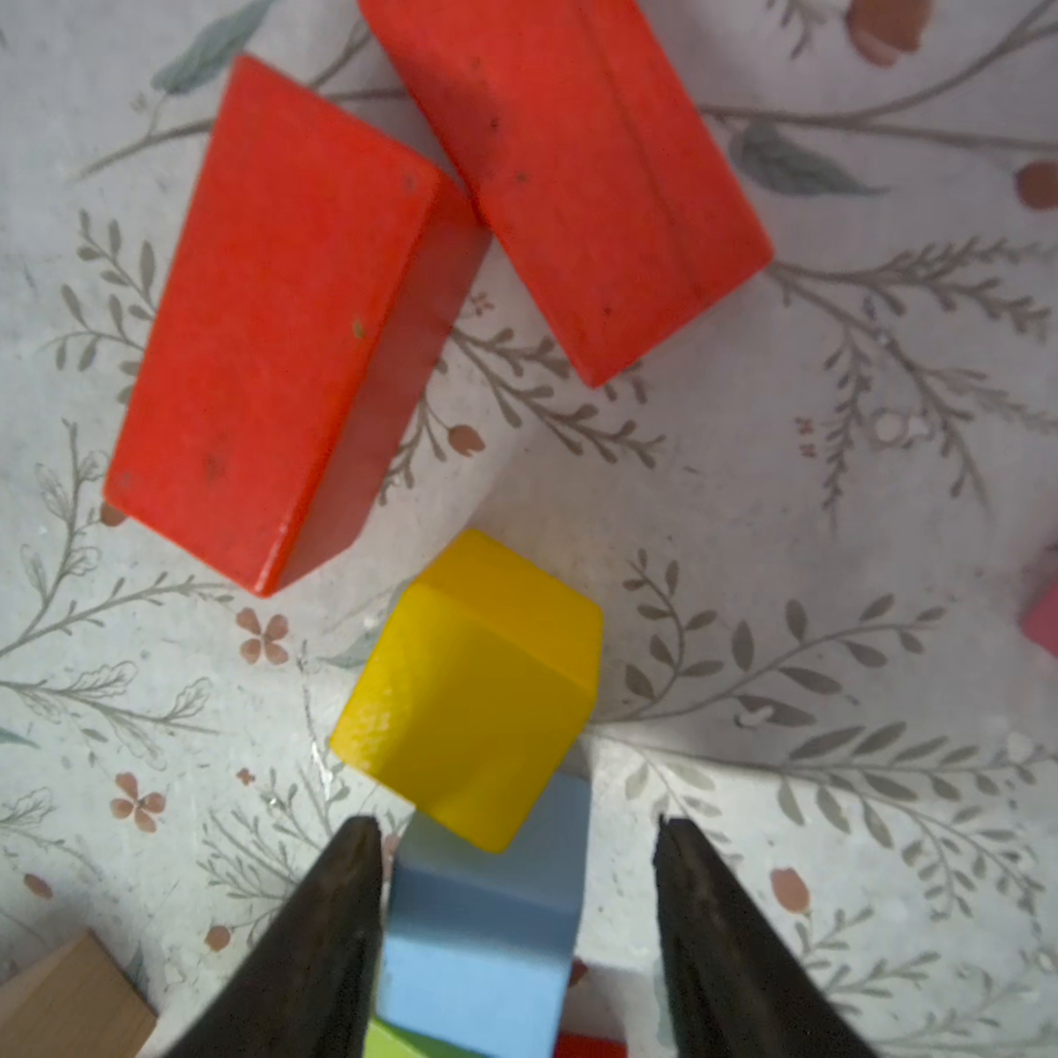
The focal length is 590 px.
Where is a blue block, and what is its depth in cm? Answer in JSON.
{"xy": [481, 927], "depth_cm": 9.0}
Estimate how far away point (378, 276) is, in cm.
7.7
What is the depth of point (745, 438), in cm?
9.7
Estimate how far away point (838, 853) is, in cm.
10.9
